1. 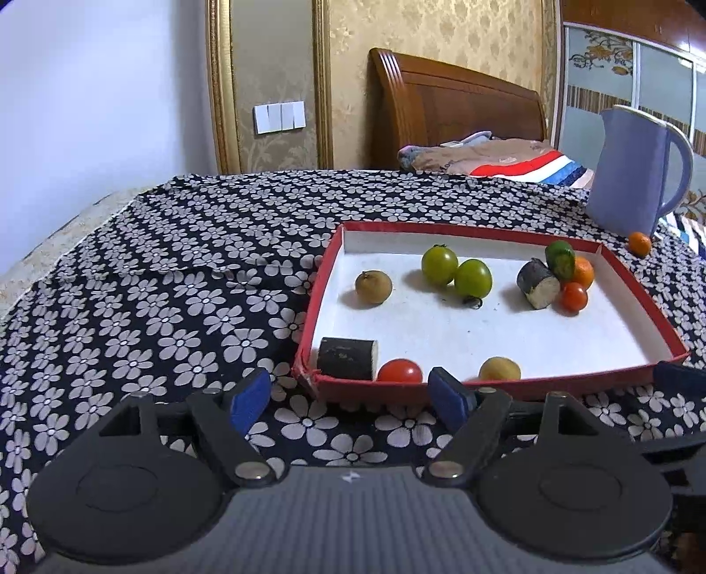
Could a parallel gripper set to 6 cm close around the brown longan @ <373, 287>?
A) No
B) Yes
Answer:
B
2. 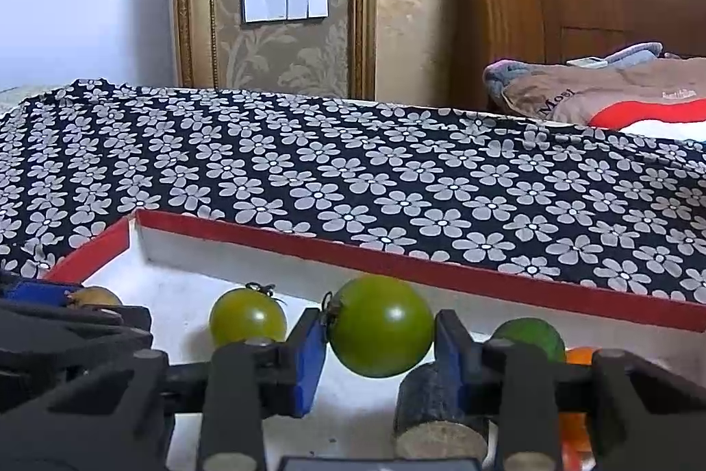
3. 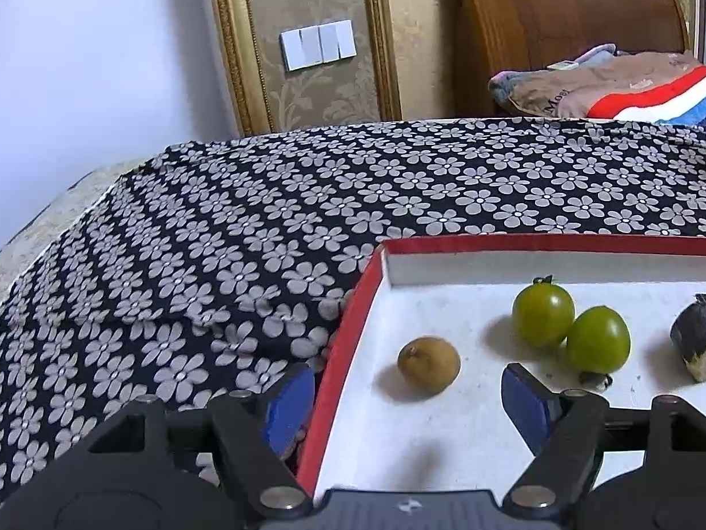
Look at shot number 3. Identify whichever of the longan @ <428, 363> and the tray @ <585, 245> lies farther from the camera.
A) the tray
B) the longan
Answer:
A
